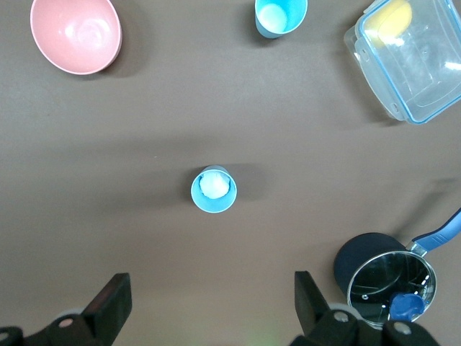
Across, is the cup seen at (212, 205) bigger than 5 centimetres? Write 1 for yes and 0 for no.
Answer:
1
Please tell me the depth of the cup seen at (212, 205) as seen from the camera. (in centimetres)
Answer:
50.0 centimetres
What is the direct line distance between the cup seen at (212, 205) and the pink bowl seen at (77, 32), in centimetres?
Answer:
37.1 centimetres
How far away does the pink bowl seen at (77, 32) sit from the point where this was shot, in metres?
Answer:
0.462 metres
